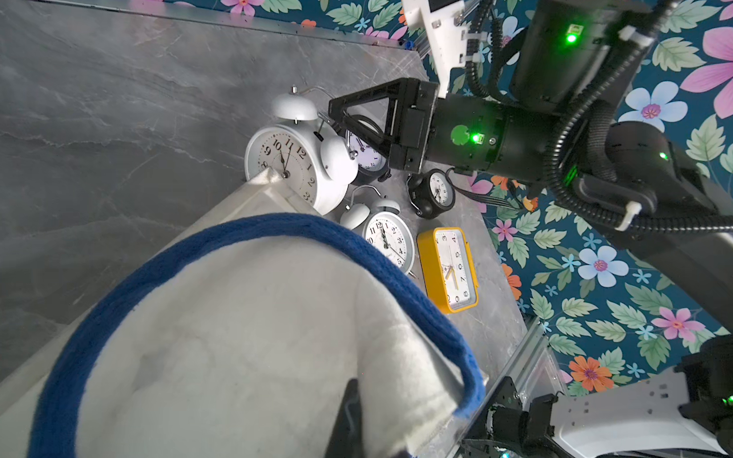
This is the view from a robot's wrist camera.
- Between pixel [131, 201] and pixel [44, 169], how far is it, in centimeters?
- 7 cm
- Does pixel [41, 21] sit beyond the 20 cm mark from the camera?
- yep
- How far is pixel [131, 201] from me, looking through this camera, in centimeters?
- 31 cm
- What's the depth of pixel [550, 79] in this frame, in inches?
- 8 in
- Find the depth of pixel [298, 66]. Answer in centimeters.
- 49 cm
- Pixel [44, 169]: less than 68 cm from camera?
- yep
